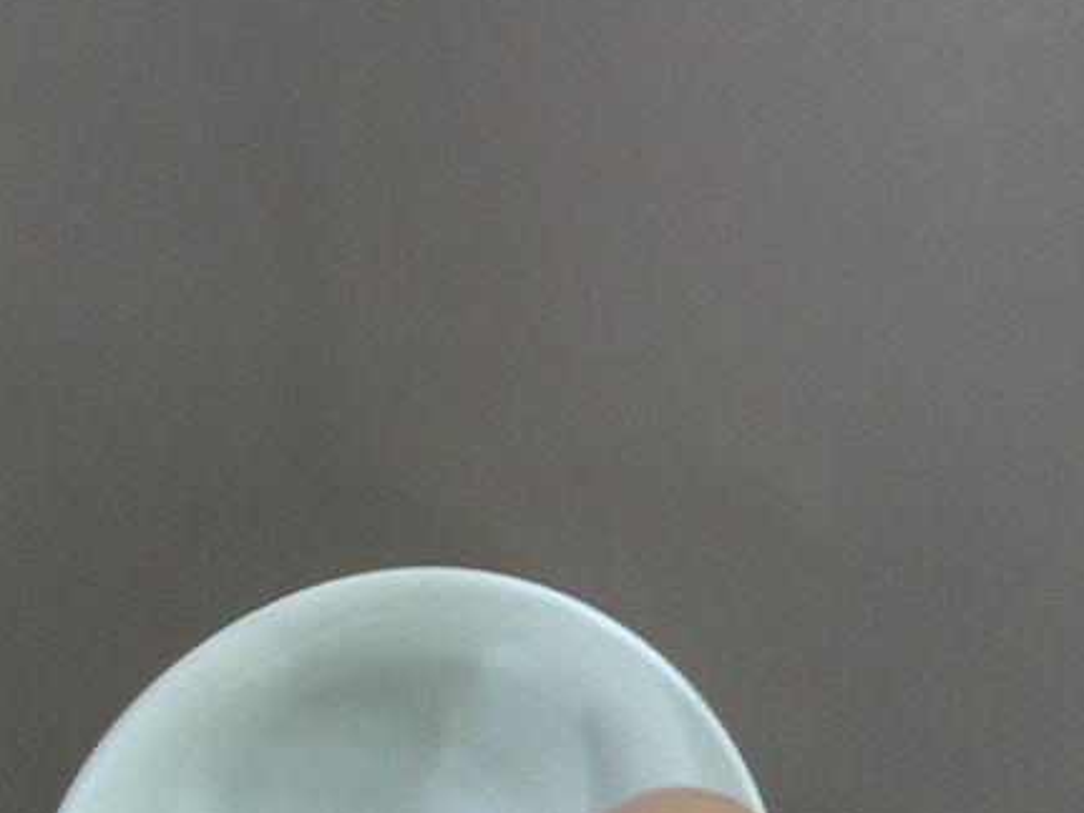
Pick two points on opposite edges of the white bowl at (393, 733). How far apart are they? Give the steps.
True size ~ 9.8 cm
Opposite edges: (104, 738), (728, 738)
Size in the image = 728 - 104 = 624 px
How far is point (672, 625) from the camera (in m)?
0.240
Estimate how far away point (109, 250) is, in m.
0.245
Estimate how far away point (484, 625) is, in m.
0.213
